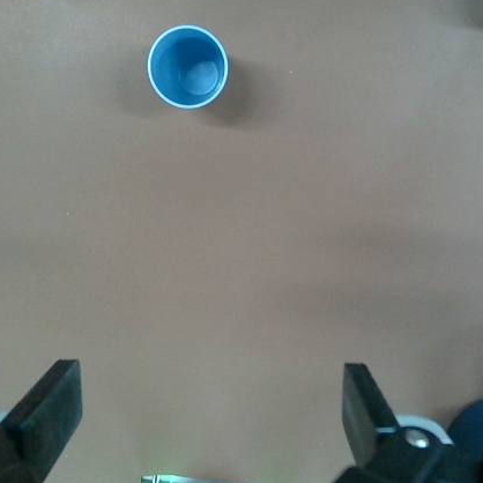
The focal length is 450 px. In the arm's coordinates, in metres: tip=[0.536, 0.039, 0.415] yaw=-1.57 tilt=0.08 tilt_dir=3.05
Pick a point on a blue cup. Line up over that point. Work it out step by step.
Blue cup: at (187, 59)
Spot straight below the gripper: (236, 192)
Offset right in the image ~ -0.054 m
Offset up in the image ~ 0.164 m
Image right, in the arm's axes = (cos(yaw), sin(yaw)) = (cos(-1.57), sin(-1.57)) = (0.001, -1.000)
Image up, in the arm's axes = (-sin(yaw), cos(yaw)) = (1.000, 0.001)
Move = offset right * image right + offset up * image up = -0.054 * (0.001, -1.000) + 0.164 * (1.000, 0.001) = (0.164, 0.054) m
Goal = tip + move = (0.536, 0.039) + (0.164, 0.054) = (0.700, 0.093) m
Distance to move = sqrt(0.164**2 + 0.054**2) = 0.173 m
Lined up already (within 0.02 m)? 0.173 >= 0.02, so no
